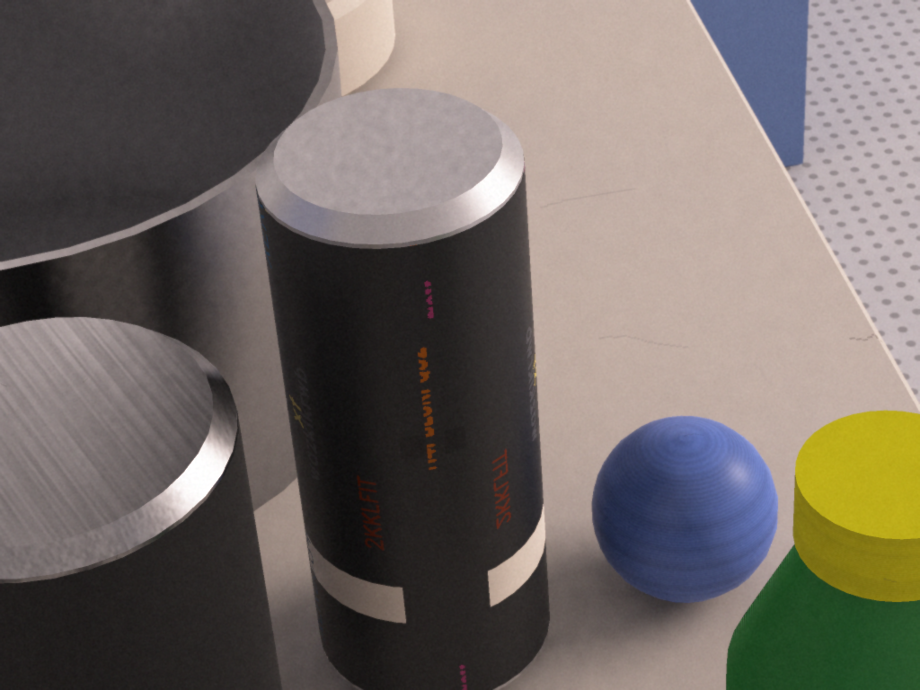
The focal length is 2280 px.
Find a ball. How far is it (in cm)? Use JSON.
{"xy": [685, 508], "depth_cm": 50.3}
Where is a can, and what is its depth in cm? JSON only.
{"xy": [411, 385], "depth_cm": 44.8}
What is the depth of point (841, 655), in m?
0.35
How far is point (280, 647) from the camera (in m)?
0.53
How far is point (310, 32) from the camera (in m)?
0.58
